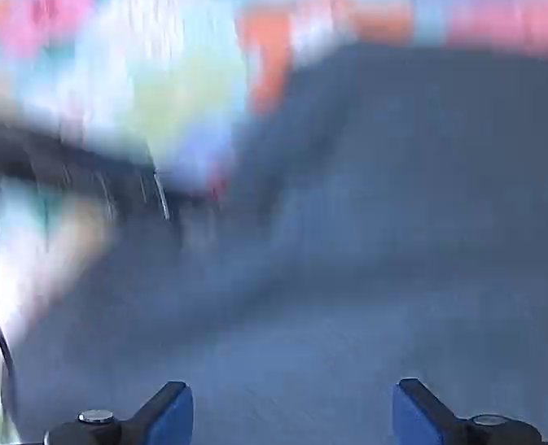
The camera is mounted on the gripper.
For this image, determine the depth of point <34, 85>.
62.8 centimetres.
Tell me how far into the scene point <37, 76> sits, measured from the camera.
63.8 centimetres.
Can you tell me which is farther away, point <67, 390> or point <345, 124>?
Point <345, 124>.
Tell me the distance from the viewpoint to point <332, 194>.
39.8 centimetres.
Check whether the distance from the camera to point <185, 291> is below 60 centimetres. Return a boolean.
True
How far off is point <50, 274> from whoever took this picture?
45.6 centimetres.
Let me check the distance from point <37, 76> to point <185, 291>.
39.2 centimetres.
